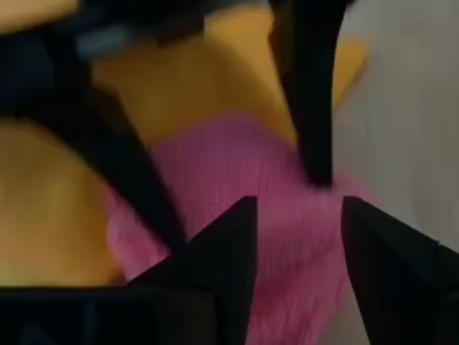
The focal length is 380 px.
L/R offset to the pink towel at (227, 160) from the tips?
2.9cm to the left
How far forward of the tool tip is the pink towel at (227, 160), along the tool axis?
5.5cm
